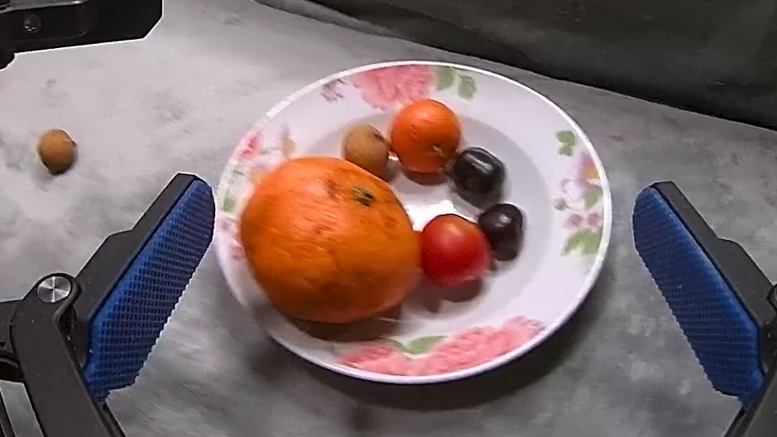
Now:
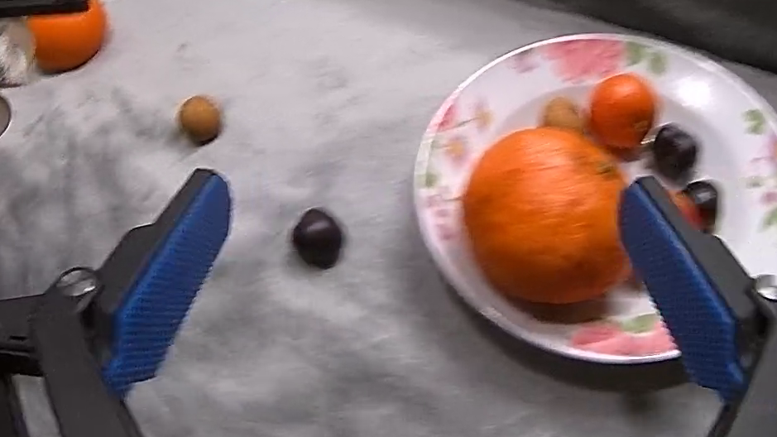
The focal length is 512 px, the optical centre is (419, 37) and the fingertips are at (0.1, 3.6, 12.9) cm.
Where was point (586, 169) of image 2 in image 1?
[339, 195]
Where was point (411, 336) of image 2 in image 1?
[217, 348]
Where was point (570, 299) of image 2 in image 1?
[334, 319]
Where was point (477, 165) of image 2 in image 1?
[254, 191]
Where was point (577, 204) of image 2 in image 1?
[324, 230]
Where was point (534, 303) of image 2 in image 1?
[305, 321]
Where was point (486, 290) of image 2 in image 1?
[269, 307]
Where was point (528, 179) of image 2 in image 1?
[281, 204]
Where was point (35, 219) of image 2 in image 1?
out of view
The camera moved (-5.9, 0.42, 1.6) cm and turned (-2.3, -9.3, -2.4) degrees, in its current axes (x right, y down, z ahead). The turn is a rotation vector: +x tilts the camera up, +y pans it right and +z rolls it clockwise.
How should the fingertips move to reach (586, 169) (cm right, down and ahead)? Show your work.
In image 1: (339, 195)
Lens distortion: too large to triangulate
Depth: about 16.3 cm
Right of the camera: about 5.6 cm
Down from the camera: about 4.5 cm
From the fingertips = (right, down, depth) - fingertips = (5.6, 4.5, 16.3) - (0.1, 3.6, 12.9) = (5.5, 0.9, 3.4) cm
Between the fingers? no
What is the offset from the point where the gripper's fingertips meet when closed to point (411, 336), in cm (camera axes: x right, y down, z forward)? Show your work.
In image 1: (217, 348)
Lens distortion: too large to triangulate
Depth: about 17.9 cm
Right of the camera: about -0.3 cm
Down from the camera: about 11.9 cm
From the fingertips = (right, down, depth) - fingertips = (-0.3, 11.9, 17.9) - (0.1, 3.6, 12.9) = (-0.4, 8.3, 5.0) cm
Between the fingers? no
